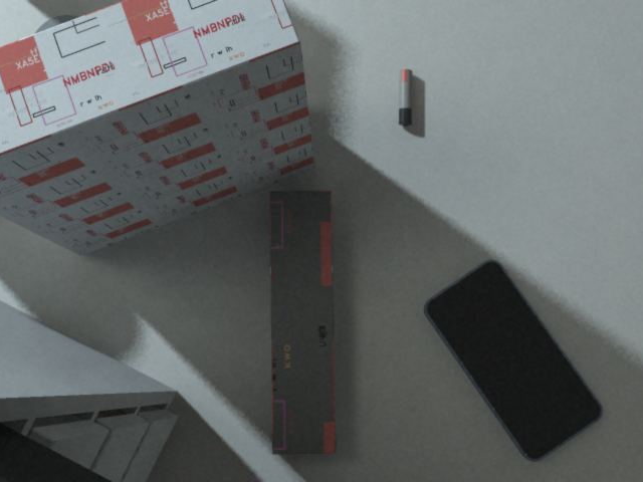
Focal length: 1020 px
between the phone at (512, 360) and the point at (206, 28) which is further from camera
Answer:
The phone at (512, 360).
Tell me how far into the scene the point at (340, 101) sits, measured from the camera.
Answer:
82 cm.
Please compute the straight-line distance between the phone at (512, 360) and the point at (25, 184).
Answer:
40 cm.
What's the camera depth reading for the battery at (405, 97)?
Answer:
81 cm.
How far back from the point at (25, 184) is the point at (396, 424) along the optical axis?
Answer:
21 cm.
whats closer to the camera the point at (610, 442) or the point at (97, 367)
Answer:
The point at (97, 367).
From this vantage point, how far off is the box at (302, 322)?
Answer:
76 cm.
